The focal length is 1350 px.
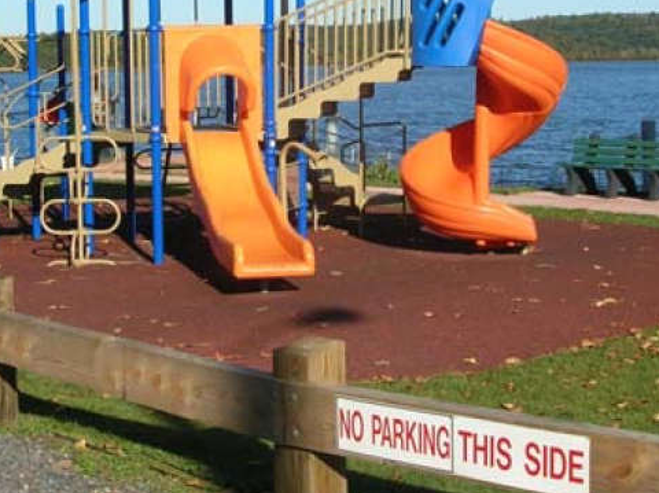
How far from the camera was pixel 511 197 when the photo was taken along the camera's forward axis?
20644 mm

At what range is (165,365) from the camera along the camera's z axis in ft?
19.5

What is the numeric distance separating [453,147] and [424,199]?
2.93 feet

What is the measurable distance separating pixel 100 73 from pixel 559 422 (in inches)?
469

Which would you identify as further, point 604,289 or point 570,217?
point 570,217

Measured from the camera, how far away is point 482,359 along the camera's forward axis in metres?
9.39

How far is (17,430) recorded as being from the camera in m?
7.24

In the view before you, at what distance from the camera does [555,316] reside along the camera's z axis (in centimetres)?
1096

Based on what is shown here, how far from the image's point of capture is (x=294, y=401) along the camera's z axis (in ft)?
17.5

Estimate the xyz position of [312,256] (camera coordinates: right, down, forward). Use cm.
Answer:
(-15, 8, 1203)

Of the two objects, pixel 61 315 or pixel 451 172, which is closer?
pixel 61 315

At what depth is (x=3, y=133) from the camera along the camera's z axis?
1627cm

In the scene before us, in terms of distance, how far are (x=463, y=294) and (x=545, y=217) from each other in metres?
6.12

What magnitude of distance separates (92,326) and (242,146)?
3814 millimetres

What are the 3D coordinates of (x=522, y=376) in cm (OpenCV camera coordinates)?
(124, 84, 876)

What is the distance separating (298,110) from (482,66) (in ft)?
6.89

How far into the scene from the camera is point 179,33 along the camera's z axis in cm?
1436

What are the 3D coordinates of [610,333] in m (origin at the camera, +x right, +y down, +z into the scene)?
(2.12, 0.65, 10.27)

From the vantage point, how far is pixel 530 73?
14450 millimetres

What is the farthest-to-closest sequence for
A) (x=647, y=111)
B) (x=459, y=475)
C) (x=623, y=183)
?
(x=647, y=111)
(x=623, y=183)
(x=459, y=475)

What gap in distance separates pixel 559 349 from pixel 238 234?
13.3ft

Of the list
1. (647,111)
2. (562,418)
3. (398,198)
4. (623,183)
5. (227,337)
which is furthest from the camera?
(647,111)
